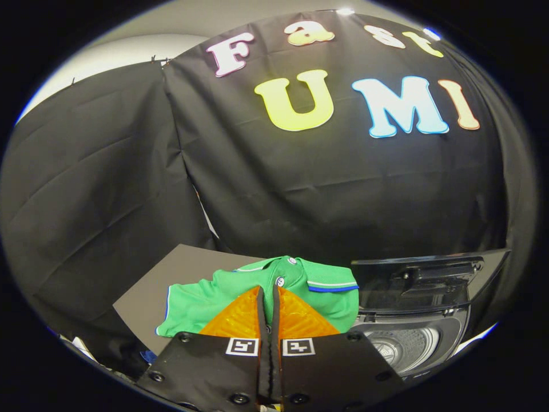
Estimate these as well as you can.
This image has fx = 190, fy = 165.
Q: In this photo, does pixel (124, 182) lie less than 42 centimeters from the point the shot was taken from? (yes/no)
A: no
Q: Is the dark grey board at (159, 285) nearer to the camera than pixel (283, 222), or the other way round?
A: the dark grey board at (159, 285)
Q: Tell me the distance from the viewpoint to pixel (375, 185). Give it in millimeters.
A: about 687 millimeters
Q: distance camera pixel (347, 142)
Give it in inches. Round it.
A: about 26 inches
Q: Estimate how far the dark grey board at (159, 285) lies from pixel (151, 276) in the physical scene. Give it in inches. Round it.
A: about 2 inches
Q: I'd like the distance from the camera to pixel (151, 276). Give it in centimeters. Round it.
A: about 36 centimeters
